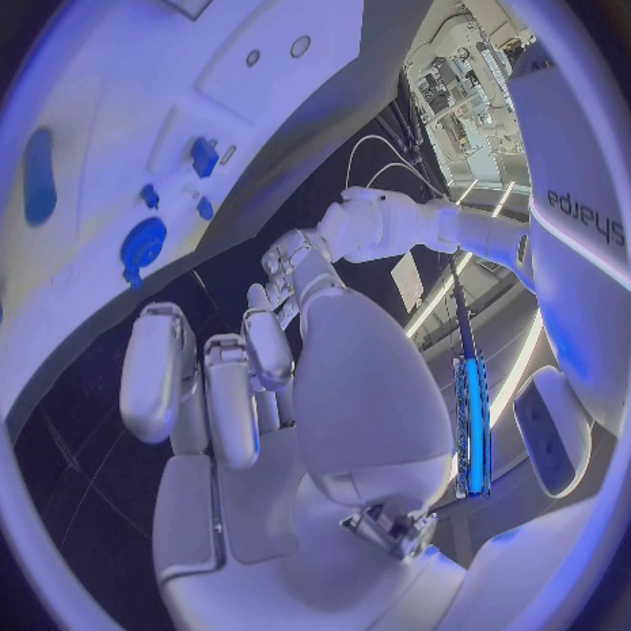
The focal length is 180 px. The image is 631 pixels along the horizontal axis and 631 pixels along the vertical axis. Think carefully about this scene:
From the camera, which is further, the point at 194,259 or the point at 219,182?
the point at 194,259

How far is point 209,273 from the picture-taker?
0.85 meters

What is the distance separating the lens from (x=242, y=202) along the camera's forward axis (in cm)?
34.3

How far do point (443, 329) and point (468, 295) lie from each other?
66.4cm

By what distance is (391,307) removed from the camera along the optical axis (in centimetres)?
118.4

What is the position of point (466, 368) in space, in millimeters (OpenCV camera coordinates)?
(522, 145, 500)

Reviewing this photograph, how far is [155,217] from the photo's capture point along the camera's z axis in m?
0.14

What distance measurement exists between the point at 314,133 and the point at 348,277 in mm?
781

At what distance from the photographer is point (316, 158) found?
471mm

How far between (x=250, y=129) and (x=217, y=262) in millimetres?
811

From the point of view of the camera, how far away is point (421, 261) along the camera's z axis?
3.839 ft

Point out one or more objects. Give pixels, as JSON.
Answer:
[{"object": "gear", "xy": [137, 244]}]

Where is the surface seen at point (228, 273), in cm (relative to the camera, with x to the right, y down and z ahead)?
(-45.1, -17.6, 87.9)

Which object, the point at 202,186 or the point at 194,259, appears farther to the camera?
the point at 194,259

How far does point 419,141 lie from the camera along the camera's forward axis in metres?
0.47

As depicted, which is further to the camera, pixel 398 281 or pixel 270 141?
pixel 398 281

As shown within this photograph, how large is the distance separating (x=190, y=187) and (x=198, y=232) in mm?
127

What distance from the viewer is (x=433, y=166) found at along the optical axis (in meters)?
1.06
